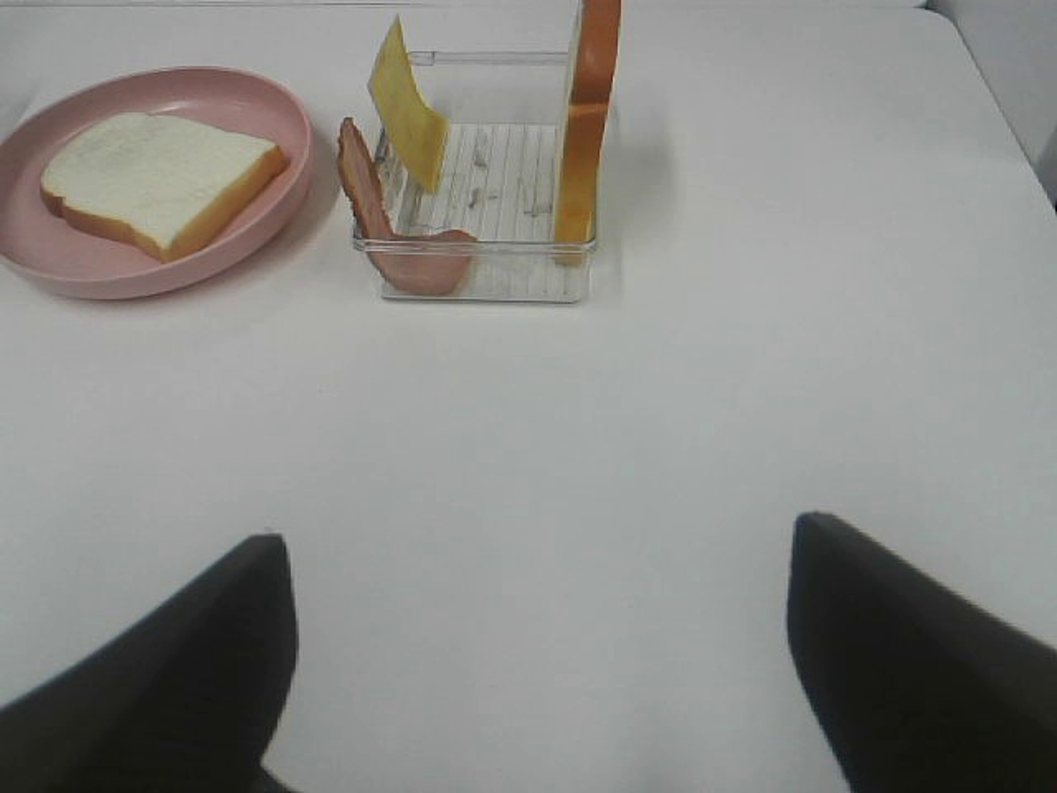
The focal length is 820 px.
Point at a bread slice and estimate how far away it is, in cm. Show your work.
Pixel: (156, 182)
Edge pixels: (53, 157), (243, 207)
Size in the image = sqrt((243 - 53)^2 + (207 - 157)^2) = 196 px
Physical size ≈ 12.9 cm
Depth = focal length * physical size / size in the image = 820 * 12.9 / 196 = 54.0 cm
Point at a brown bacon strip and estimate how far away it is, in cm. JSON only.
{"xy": [417, 273], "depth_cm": 46.0}
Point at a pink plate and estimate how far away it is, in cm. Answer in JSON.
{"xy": [71, 263], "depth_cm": 48.9}
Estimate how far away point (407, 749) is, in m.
0.321
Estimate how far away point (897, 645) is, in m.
0.090
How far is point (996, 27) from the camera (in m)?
0.585
